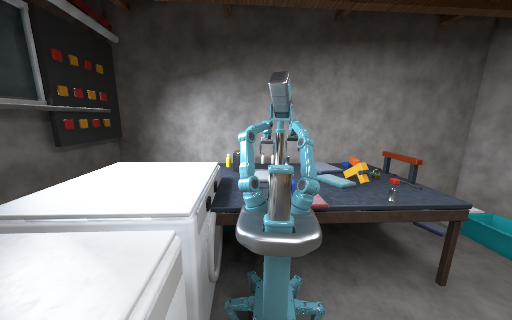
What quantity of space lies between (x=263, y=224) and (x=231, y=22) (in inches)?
105.81

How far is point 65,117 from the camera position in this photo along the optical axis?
1875 mm

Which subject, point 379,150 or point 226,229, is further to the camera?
point 379,150

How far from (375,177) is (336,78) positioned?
1.518 m

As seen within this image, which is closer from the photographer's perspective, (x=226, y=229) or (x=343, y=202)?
(x=343, y=202)

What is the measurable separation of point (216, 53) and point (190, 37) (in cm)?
38.7

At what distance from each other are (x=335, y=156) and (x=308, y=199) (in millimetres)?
2108

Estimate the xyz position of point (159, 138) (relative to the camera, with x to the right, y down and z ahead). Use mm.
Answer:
(-1411, -314, 2939)

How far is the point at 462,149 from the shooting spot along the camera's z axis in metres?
3.258

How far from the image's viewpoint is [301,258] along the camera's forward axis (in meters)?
2.251

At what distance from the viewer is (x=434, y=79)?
299.7 centimetres

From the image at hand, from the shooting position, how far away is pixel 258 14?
2679 millimetres

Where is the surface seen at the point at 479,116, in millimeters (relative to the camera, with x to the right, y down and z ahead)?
(3411, -664, 3069)

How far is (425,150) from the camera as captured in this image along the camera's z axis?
3.224 metres

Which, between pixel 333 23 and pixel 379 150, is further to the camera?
pixel 379 150

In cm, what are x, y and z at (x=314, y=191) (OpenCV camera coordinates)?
(37.0, 19.9, 127.1)

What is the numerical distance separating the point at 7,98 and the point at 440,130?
197.38 inches

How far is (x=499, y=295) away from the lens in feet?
5.941

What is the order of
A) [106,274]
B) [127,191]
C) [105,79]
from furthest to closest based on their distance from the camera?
[105,79] → [127,191] → [106,274]

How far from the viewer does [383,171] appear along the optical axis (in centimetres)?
261.4

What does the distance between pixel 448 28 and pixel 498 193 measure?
2441 millimetres

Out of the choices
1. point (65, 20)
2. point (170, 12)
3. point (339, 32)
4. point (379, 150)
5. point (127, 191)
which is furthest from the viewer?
point (379, 150)

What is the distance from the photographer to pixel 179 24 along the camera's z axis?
2.649 meters
